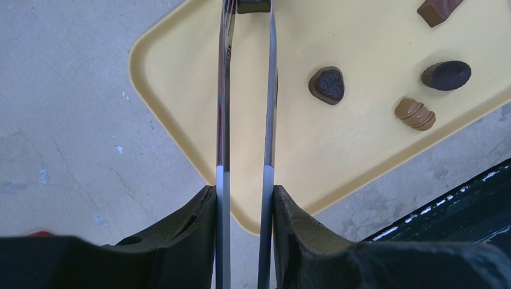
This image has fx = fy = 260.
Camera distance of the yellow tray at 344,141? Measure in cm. Approximately 24.6 cm
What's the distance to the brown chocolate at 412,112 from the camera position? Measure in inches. Approximately 8.9 in
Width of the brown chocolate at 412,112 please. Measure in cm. Approximately 2.1 cm
